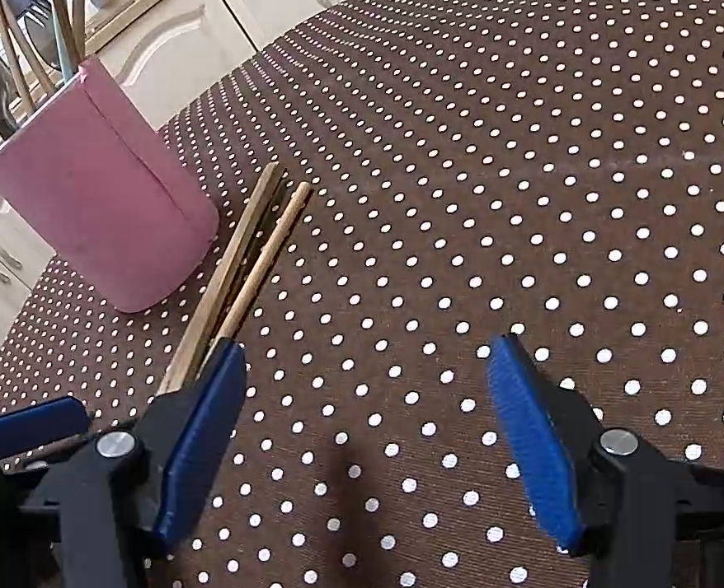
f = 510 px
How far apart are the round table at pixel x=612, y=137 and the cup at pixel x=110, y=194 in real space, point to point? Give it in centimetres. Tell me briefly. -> 20.5 cm or so.
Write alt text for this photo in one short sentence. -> A robot gripper with blue pads reaches over a brown polka-dot tablecloth holding wooden sticks and a pink utensil container.
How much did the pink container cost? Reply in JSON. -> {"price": null, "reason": "The photo doesn't show what it cost."}
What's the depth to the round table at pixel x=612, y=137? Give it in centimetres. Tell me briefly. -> 15.9 cm, roughly.
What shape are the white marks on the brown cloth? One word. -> Round
